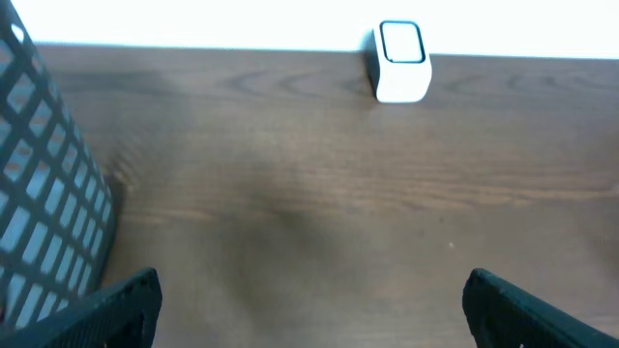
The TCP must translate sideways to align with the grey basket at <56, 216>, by 193 millimetres to the left.
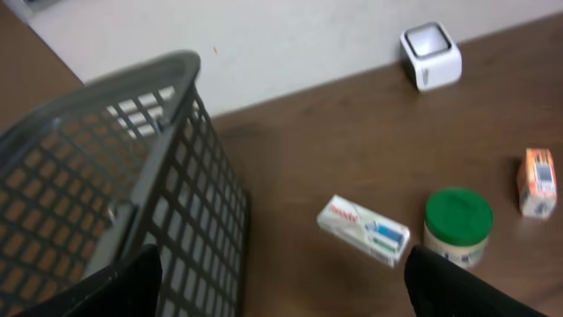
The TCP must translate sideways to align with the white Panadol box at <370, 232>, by 118 millimetres to the right.
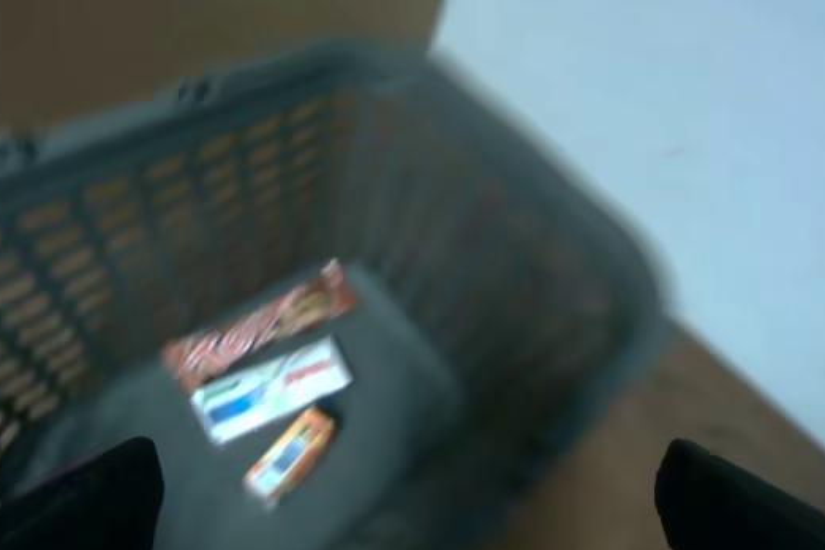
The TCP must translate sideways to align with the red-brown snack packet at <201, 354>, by 185 millimetres to the left.
